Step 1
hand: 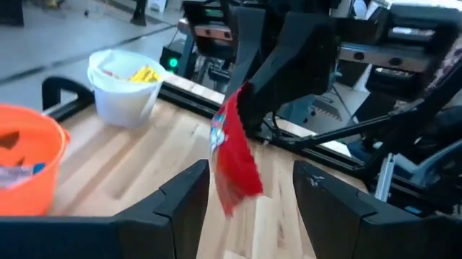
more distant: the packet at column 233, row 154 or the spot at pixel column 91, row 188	spot at pixel column 91, row 188
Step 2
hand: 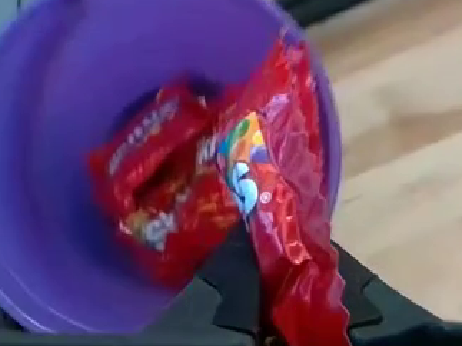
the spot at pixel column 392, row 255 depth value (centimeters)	26.2
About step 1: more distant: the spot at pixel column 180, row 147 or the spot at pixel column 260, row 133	spot at pixel column 260, row 133
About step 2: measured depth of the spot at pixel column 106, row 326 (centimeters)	17.6
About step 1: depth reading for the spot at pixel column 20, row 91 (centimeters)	170.2
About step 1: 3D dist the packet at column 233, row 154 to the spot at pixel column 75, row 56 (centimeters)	289.9
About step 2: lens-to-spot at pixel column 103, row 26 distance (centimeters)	19.8
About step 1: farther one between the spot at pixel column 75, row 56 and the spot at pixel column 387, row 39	spot at pixel column 75, row 56
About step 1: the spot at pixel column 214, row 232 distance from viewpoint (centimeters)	37.4
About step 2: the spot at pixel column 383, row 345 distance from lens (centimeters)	5.4
